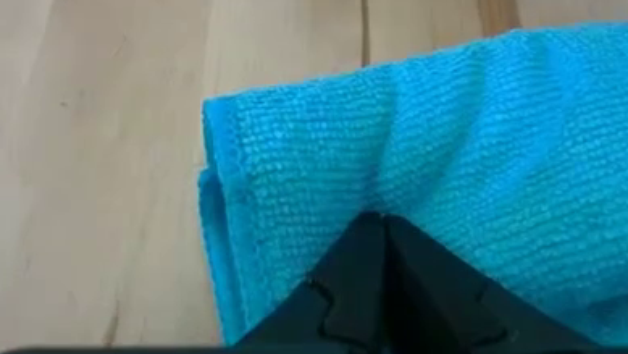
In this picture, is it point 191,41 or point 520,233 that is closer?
point 520,233

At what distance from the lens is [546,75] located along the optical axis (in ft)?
0.349

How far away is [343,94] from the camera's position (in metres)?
0.105

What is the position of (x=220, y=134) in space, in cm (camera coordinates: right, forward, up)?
(-1.8, 10.1, 0.8)

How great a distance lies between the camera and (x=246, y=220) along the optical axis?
99 millimetres

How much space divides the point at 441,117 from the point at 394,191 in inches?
0.70

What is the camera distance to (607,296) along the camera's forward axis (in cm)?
9.4

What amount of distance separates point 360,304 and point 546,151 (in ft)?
0.175

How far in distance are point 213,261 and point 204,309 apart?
0.014 m

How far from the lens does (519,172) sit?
0.098 m

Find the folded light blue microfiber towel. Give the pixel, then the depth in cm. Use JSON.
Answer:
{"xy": [522, 159], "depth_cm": 10.0}

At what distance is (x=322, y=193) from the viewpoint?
99 millimetres

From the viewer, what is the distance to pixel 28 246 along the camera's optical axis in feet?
0.386

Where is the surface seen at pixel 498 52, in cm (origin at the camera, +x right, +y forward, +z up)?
(4.0, 11.1, 2.7)

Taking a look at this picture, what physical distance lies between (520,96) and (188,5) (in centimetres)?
9.0

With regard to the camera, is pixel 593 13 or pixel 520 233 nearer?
pixel 520 233

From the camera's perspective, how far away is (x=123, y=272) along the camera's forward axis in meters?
0.116
